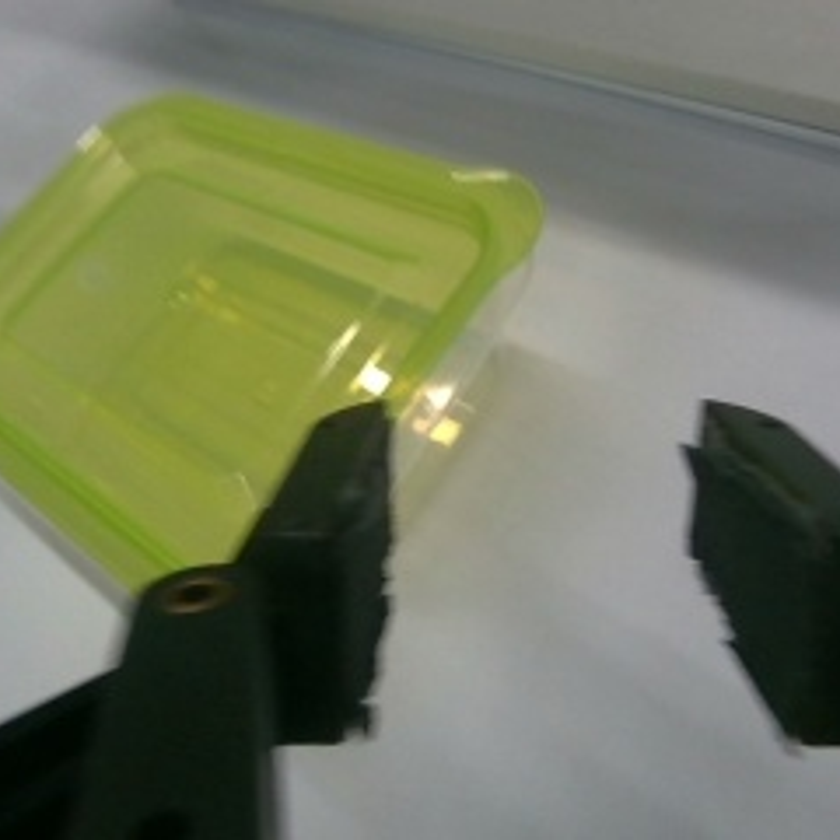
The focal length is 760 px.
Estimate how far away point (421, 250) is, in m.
0.177
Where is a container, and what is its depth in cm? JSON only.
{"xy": [253, 271], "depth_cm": 21.3}
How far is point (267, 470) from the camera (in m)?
0.191
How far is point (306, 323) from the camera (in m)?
0.203
